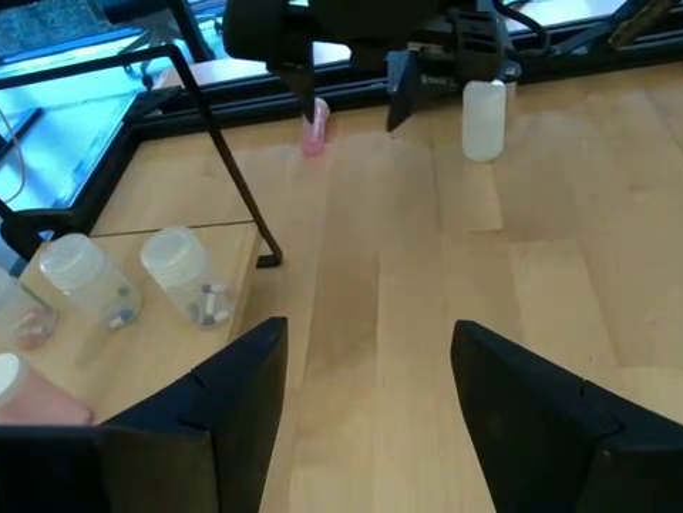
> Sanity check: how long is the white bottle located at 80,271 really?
approximately 6.7 centimetres
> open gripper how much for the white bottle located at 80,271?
approximately 3.1 centimetres
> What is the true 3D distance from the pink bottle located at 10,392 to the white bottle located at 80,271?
approximately 7.5 centimetres
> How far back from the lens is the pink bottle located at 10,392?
approximately 21.4 centimetres
